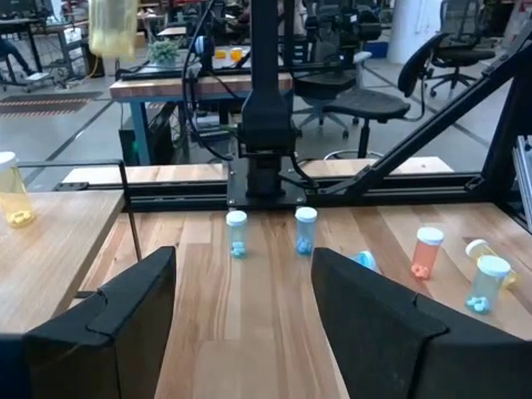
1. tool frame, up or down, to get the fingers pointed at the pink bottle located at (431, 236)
down
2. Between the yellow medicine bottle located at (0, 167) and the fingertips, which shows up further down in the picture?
the fingertips
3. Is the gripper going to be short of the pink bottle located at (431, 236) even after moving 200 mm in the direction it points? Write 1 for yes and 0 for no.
1
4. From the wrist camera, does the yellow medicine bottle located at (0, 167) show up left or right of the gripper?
left
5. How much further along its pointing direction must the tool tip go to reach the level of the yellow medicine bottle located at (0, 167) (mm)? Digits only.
186
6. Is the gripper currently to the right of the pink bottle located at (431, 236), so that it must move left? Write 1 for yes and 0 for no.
0
